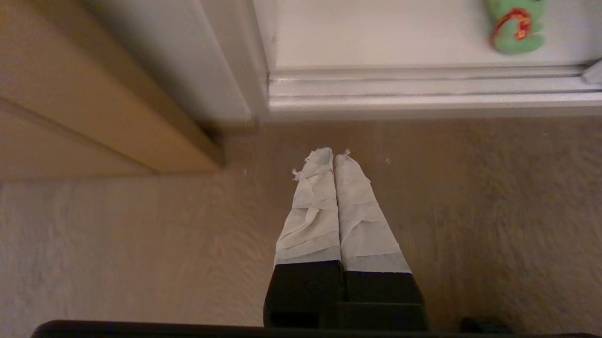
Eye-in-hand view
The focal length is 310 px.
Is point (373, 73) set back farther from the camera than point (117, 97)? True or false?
true
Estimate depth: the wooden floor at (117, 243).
722mm
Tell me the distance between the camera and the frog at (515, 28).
658mm
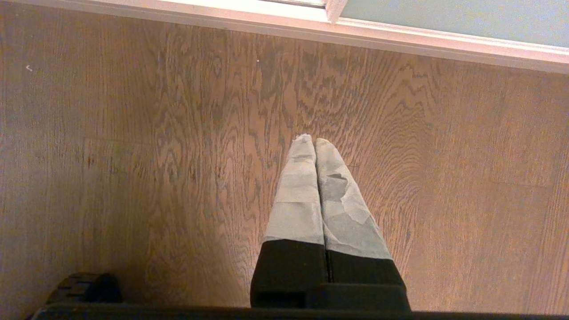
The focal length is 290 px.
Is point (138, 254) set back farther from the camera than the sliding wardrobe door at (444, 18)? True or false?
true
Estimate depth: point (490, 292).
589mm
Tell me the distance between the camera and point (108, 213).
541mm
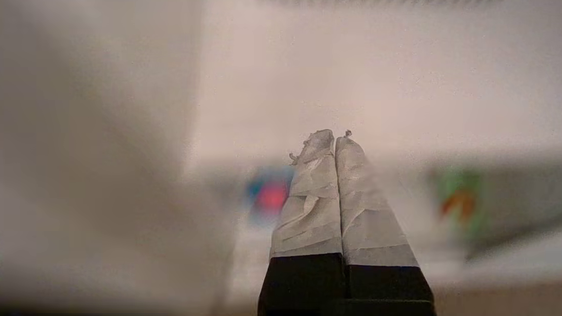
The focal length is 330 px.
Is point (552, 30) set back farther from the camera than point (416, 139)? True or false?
true
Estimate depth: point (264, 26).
523mm
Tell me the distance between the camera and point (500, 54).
490mm
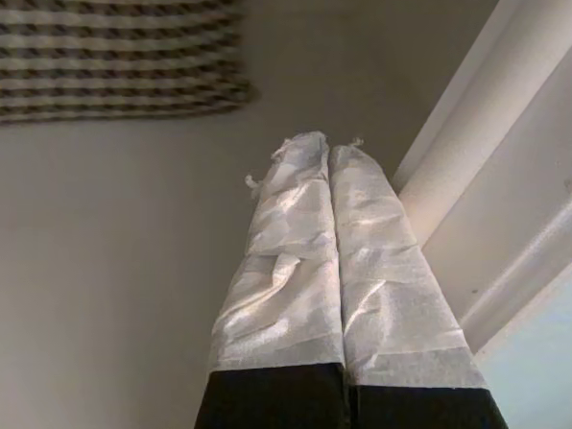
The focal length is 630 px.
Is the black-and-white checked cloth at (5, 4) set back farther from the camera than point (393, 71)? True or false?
false
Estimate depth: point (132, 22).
566mm
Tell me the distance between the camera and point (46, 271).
498mm
